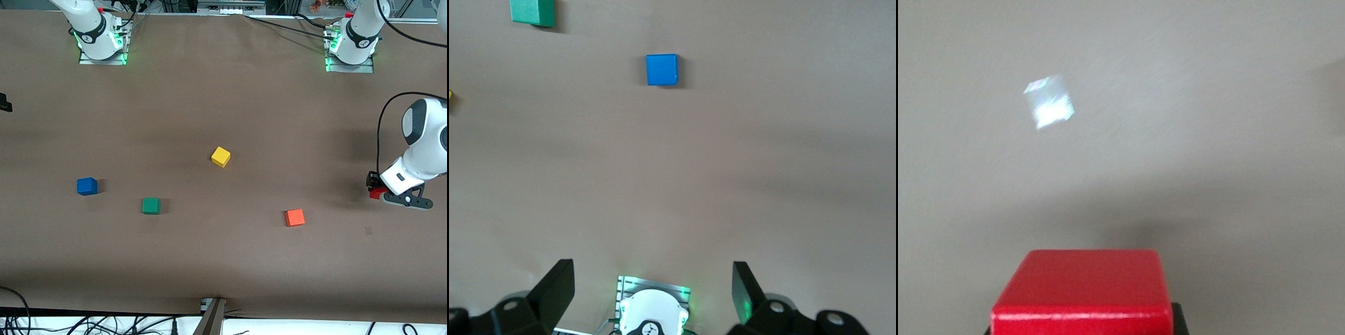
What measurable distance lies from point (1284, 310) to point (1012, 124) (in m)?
0.232

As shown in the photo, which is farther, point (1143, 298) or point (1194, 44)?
point (1194, 44)

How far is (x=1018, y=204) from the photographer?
0.293 m

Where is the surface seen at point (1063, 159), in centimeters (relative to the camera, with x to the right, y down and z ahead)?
(-4.1, -0.6, 29.1)

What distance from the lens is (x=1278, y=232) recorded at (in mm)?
292

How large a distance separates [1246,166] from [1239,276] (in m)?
0.078

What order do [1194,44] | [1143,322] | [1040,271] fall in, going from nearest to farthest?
[1143,322]
[1040,271]
[1194,44]

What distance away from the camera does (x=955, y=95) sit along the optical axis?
29.0 cm

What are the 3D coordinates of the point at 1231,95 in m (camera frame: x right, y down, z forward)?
(0.076, -0.050, 0.287)

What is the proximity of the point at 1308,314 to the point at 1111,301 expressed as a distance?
230 millimetres

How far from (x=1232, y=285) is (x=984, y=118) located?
211 millimetres

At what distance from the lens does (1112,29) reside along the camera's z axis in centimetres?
28.6

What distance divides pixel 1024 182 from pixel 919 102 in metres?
0.093

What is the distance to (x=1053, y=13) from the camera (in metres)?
0.286

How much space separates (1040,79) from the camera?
0.289 m

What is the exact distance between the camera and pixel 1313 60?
28.5cm

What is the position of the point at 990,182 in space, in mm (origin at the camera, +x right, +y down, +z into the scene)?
(-92, 11, 293)

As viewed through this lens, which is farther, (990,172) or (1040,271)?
(990,172)

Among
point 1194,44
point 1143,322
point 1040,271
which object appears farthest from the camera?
point 1194,44

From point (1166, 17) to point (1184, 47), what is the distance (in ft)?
0.078

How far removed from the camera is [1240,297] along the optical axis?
0.967 ft

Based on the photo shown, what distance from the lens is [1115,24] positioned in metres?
0.286
